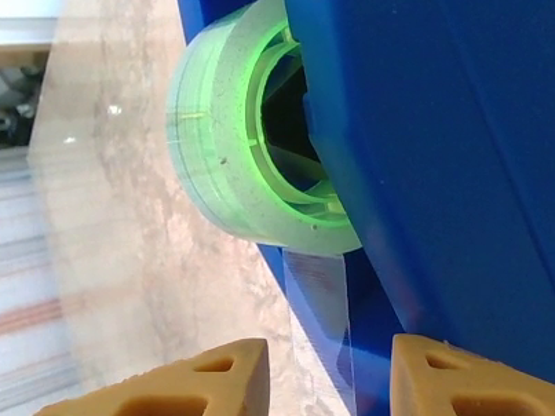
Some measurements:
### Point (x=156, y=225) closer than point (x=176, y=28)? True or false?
false

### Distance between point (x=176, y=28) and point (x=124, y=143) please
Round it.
14 cm

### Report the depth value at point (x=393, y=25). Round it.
8 cm

